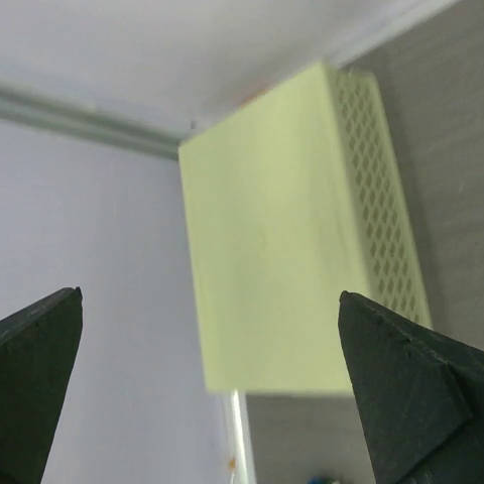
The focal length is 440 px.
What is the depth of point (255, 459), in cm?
49.0
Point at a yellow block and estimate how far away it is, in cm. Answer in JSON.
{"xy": [300, 234], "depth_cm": 35.8}
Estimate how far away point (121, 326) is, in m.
0.510
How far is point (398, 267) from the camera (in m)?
0.360
